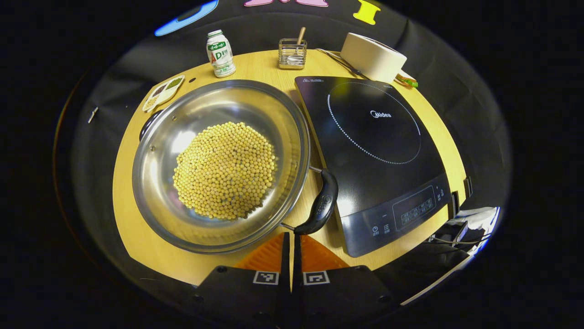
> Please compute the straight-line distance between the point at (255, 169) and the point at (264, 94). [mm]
136
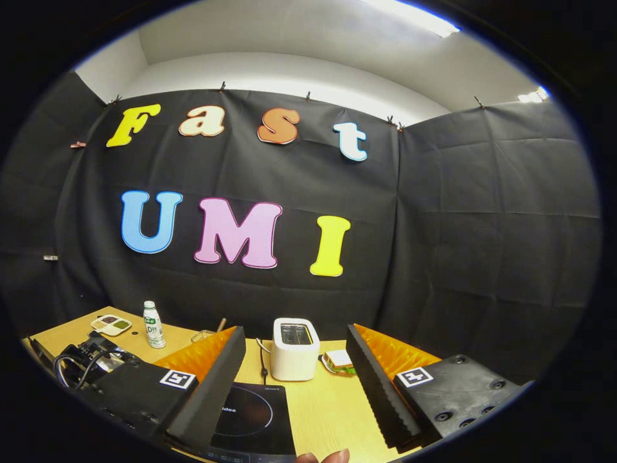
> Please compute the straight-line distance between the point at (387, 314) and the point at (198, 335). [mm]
928
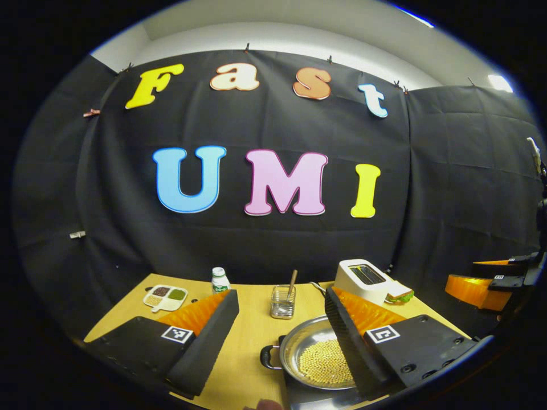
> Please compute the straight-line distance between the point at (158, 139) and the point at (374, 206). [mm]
1154
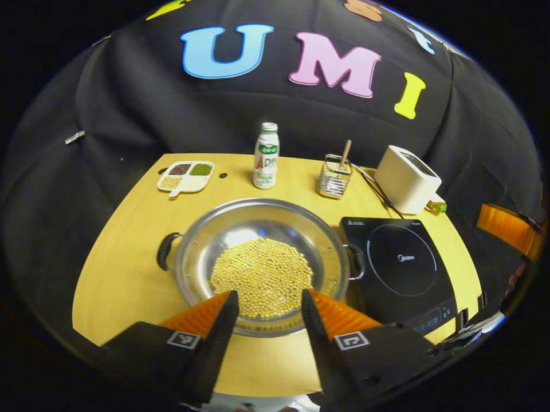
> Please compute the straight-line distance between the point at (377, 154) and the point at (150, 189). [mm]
977
